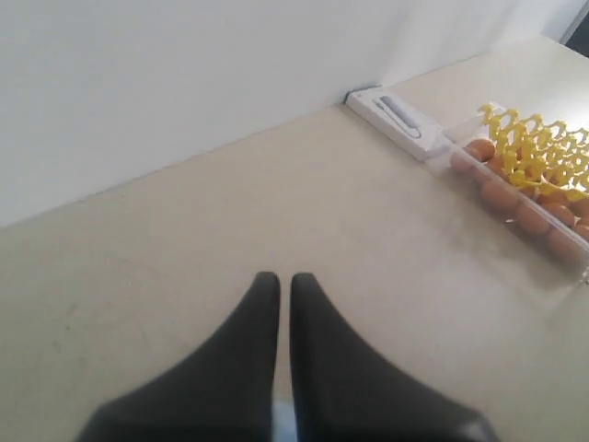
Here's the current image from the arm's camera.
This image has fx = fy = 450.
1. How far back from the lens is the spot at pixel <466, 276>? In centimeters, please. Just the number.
59.1
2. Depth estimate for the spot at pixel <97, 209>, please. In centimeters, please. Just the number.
49.4
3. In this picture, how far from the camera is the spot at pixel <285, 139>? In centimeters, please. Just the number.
69.6
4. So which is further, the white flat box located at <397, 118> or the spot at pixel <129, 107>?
white flat box located at <397, 118>
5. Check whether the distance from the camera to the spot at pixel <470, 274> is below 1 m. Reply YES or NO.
YES
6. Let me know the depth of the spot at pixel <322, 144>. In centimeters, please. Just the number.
72.0
